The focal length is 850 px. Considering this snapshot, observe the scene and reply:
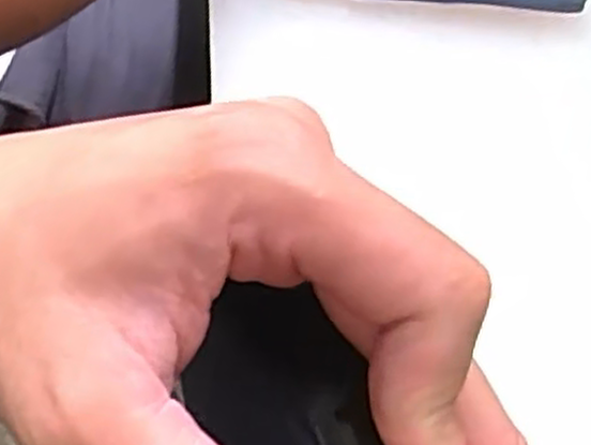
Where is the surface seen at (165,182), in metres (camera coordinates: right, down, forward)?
(-0.025, -0.008, 0.161)

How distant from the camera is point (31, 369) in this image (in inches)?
6.23

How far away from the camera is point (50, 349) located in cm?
15.8

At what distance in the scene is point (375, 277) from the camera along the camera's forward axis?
16.0cm

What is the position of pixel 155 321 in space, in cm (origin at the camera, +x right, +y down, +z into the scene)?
(-2.7, 1.9, 16.7)

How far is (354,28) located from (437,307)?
31.2cm

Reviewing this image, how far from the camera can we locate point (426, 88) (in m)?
0.48

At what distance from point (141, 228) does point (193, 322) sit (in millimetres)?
23

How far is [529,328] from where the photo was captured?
58.7 centimetres

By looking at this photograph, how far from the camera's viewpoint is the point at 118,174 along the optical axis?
0.16m

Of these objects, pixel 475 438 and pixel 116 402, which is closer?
pixel 116 402

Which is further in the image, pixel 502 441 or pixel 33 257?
pixel 502 441

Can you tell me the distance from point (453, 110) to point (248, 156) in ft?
1.15

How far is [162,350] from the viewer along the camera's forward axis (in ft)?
0.55

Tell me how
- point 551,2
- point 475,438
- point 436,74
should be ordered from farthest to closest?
point 436,74, point 551,2, point 475,438

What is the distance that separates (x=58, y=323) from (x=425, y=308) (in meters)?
0.07

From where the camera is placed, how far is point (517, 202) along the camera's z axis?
53.7 centimetres

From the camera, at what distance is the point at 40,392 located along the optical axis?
158 millimetres

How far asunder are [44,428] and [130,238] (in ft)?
0.13

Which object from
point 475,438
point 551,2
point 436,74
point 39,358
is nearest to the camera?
point 39,358

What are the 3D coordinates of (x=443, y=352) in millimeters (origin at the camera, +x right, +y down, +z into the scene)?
(28, 24, 162)

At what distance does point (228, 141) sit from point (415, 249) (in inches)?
1.61

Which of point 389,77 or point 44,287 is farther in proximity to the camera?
point 389,77
